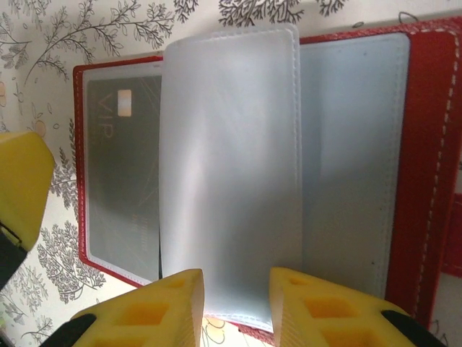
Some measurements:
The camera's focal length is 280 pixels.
1. Please indicate whether the gripper jaws are to the right or left of the black VIP card in the image.
Right.
2. Moving the red card holder at pixel (x=430, y=140) toward the black VIP card: is that a move to the left or to the right in this view?
Left.
3. Which way, closer to the camera or farther from it, must the red card holder at pixel (x=430, y=140) be carried to arrive at the black VIP card?
Farther.
4. up or down in the image to move the gripper toward the red card holder at pixel (x=430, y=140)?
Up.
